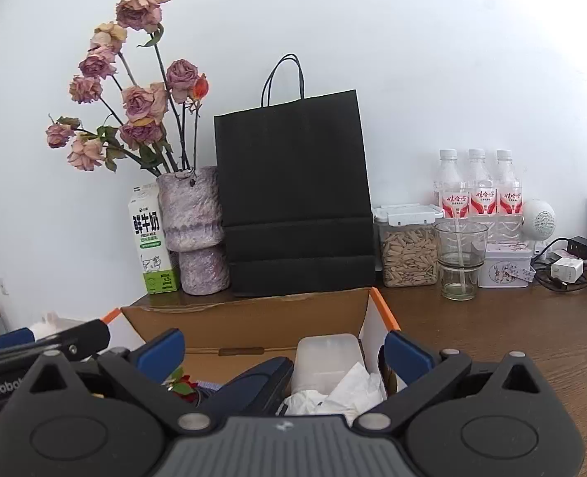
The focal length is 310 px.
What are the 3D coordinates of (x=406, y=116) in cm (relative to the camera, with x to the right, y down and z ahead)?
(21.5, -23.4, 52.3)

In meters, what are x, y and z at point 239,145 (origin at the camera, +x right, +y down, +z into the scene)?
(-0.091, -0.160, 0.503)

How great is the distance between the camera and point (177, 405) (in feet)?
0.189

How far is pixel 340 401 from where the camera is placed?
0.649 feet

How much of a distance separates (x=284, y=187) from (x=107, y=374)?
448 mm

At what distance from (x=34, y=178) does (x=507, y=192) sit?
1.336 meters

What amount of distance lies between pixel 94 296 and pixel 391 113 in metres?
0.952

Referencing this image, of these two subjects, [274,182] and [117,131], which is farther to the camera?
[117,131]

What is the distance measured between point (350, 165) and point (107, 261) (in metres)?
0.706

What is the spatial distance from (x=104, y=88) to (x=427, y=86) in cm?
78.0

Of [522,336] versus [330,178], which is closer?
[522,336]

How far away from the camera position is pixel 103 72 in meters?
0.378

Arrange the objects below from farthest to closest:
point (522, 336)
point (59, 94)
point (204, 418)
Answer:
point (59, 94)
point (522, 336)
point (204, 418)

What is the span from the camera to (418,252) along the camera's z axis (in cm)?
47.3

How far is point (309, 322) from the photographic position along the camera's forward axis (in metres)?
0.340

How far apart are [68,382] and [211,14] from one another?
2.436ft

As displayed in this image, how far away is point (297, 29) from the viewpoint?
20.53 inches

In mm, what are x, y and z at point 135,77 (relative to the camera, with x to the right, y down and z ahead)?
(-387, -409, 614)

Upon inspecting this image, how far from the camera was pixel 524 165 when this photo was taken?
0.485 meters

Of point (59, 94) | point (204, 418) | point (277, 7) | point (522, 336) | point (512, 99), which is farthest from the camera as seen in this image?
point (59, 94)

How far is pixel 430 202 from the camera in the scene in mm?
551

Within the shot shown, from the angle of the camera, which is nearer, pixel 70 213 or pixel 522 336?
pixel 522 336

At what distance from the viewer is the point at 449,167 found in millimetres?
493
